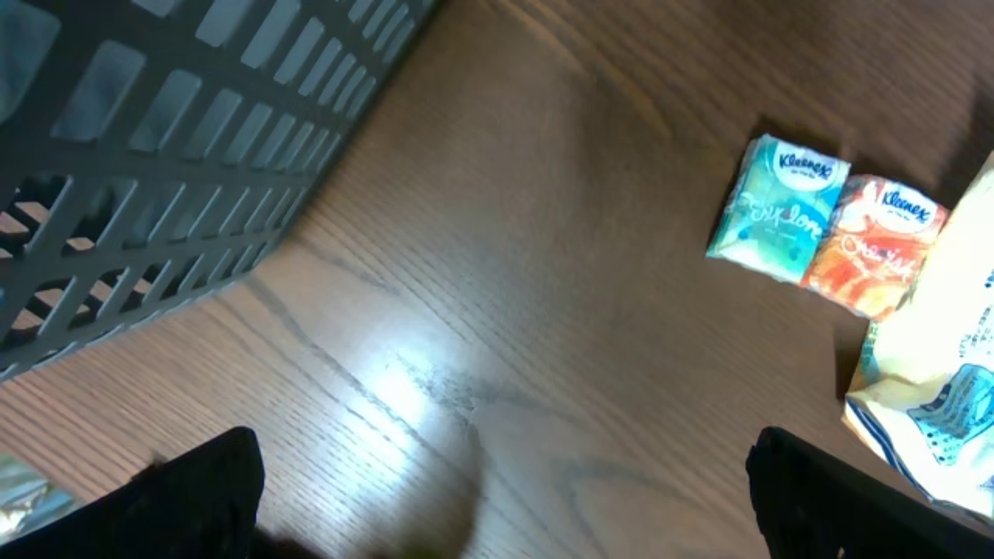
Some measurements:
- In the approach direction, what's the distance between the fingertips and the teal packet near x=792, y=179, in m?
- 0.208 m
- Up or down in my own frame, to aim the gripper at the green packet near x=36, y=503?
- down
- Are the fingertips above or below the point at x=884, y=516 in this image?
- above
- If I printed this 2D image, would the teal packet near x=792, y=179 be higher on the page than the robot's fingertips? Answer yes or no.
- yes
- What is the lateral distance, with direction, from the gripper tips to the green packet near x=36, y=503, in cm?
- left by 32.8 cm
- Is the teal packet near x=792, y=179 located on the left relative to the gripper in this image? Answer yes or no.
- no
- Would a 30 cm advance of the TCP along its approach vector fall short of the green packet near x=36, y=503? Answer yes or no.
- no
